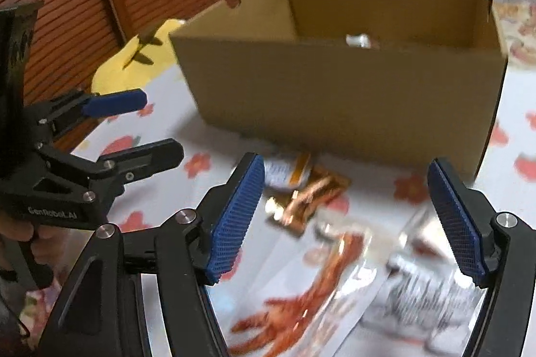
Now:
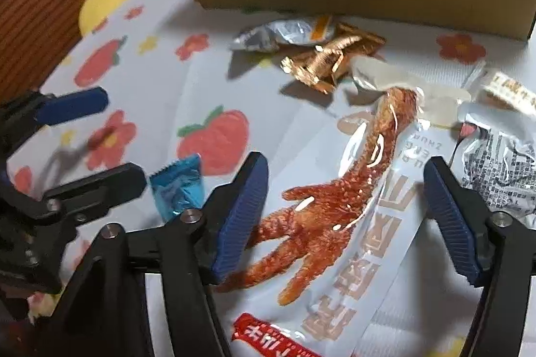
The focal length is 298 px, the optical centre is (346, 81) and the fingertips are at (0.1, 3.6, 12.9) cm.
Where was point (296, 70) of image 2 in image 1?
[277, 209]
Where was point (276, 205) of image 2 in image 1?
[257, 309]
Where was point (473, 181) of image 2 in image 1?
[391, 306]
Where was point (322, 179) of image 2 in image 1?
[289, 295]
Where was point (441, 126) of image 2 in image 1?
[378, 262]
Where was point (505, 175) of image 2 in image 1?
[415, 304]
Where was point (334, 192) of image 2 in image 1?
[296, 304]
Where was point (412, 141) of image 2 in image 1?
[354, 273]
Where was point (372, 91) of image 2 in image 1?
[330, 235]
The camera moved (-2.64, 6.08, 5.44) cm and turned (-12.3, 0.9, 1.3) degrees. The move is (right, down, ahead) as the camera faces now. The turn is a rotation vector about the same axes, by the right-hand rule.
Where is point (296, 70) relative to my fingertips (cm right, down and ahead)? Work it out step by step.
In image 1: (277, 209)
Lens distortion: too large to triangulate
Depth by eye ≈ 17.0 cm
Right of the camera = (x - centre x) · depth / focal length = (296 - 346) · 17.0 / 298 = -2.9 cm
Down from the camera = (y - centre y) · depth / focal length = (70 - 81) · 17.0 / 298 = -0.6 cm
Offset = (right, down, depth) - fingertips = (-2.9, -0.6, 17.0) - (0.1, 3.6, 12.9) = (-3.0, -4.2, 4.1) cm
Would closing now pinch that exact spot? no
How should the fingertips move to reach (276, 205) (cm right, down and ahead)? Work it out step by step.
In image 1: (257, 309)
Lens distortion: too large to triangulate
Depth by eye ≈ 11.3 cm
Right of the camera ≈ -2.9 cm
Down from the camera ≈ 5.2 cm
Offset = (right, down, depth) - fingertips = (-2.9, 5.2, 11.3) - (0.1, 3.6, 12.9) = (-3.0, 1.6, -1.6) cm
Would closing now pinch that exact spot? maybe
